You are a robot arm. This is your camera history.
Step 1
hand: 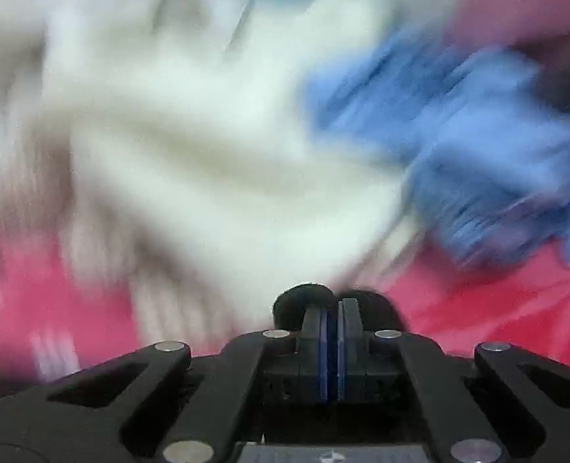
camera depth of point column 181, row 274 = 29.8cm.
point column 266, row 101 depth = 30.4cm.
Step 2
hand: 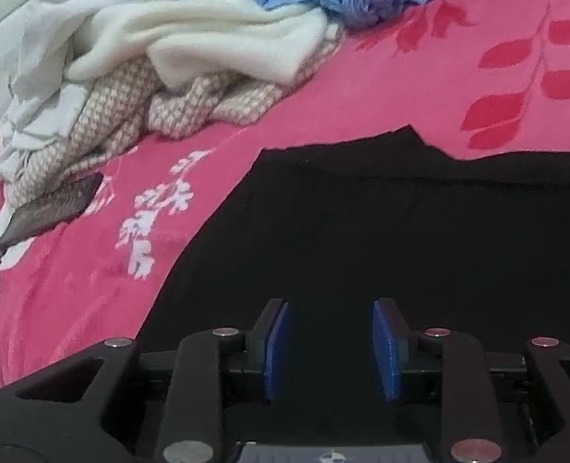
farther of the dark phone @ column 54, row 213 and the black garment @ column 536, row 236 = The dark phone.
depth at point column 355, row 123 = 41.5cm.
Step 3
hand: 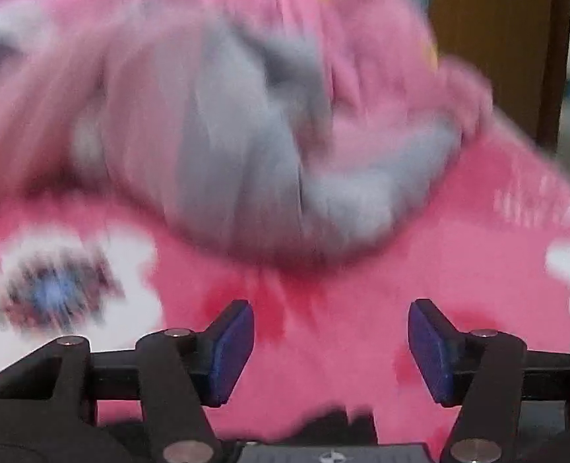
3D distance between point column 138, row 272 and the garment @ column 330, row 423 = 24.4cm.
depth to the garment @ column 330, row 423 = 27.5cm.
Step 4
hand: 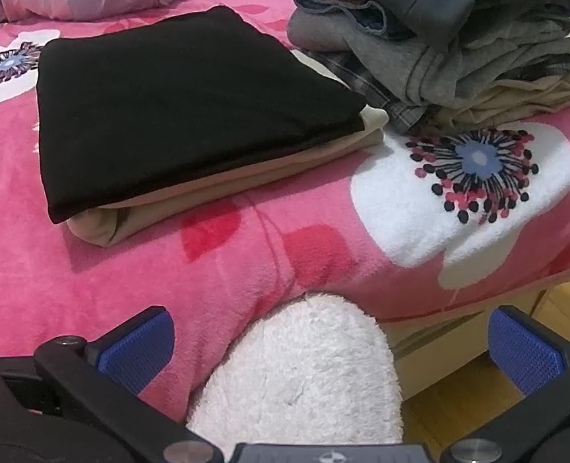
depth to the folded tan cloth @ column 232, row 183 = 34.1cm.
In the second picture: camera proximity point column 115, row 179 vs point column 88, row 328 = Point column 88, row 328.
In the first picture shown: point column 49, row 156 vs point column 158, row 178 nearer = Point column 158, row 178.
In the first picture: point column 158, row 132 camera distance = 28.3cm.
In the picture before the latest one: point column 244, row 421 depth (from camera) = 28.5cm.
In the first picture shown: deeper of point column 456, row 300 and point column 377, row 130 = Point column 377, row 130.
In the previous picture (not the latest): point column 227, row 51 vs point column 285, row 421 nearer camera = Point column 285, row 421.
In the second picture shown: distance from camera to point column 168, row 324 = 31.2cm.
